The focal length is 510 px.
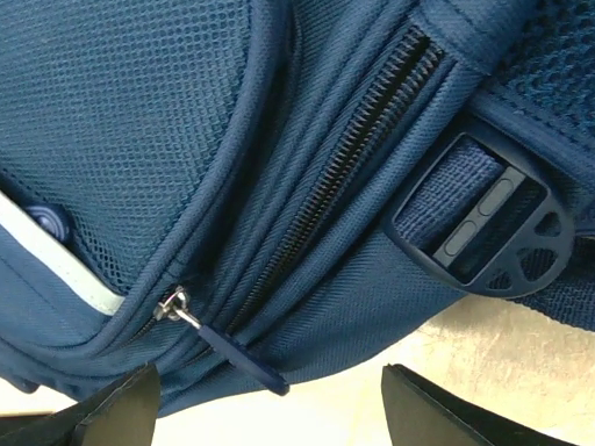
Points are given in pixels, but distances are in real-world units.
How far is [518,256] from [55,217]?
121mm

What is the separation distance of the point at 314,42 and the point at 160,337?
97 mm

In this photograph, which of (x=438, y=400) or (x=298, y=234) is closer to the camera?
(x=438, y=400)

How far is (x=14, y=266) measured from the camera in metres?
0.158

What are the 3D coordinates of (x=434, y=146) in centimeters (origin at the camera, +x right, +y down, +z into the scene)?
(2.9, -1.6, 11.0)

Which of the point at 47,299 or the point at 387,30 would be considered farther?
the point at 47,299

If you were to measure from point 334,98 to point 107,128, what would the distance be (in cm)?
6.0

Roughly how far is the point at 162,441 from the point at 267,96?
0.676ft

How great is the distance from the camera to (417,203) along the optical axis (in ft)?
0.371

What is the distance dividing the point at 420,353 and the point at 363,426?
0.042m

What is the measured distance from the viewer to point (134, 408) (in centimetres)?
11.3

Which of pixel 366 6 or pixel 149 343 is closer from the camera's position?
pixel 366 6

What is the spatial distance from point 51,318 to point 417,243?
11.9 cm

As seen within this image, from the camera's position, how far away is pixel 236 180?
0.402ft

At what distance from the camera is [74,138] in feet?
0.438

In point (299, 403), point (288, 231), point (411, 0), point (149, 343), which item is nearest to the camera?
point (411, 0)

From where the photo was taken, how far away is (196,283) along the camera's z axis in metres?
0.139

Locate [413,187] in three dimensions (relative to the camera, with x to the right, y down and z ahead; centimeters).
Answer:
(2.5, -0.8, 11.3)

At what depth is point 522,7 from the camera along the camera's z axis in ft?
0.301

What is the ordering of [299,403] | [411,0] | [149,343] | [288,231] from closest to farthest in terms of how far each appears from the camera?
[411,0], [288,231], [149,343], [299,403]

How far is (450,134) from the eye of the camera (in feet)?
0.357

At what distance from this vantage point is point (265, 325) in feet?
0.465

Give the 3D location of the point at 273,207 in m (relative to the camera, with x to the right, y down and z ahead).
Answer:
(-0.006, -0.004, 0.121)
